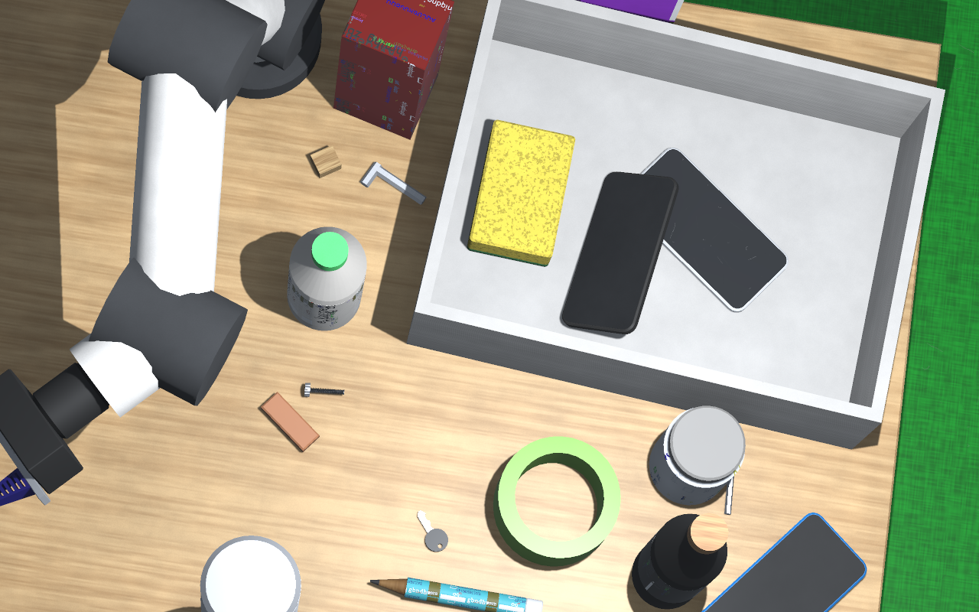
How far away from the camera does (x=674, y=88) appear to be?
8.481 ft

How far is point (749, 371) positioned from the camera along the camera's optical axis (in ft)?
8.299

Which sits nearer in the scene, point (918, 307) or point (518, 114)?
point (518, 114)

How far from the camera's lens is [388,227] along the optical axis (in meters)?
2.535

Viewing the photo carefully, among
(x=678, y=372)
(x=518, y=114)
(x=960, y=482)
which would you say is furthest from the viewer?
(x=960, y=482)

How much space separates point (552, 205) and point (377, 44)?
24.3 centimetres

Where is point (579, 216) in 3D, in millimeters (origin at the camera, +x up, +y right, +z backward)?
(79, 79, -2549)

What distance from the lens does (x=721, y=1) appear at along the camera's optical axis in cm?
342.9

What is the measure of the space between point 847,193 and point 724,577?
365 millimetres

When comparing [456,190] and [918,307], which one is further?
[918,307]

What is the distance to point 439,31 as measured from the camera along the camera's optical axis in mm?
2372

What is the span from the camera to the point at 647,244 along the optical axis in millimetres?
2505

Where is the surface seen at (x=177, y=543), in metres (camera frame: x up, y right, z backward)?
(-0.202, -0.266, -2.453)

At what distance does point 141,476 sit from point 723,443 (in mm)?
497

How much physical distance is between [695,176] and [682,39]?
0.466ft

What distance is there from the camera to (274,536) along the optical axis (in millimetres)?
2462

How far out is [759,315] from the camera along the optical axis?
2.542m
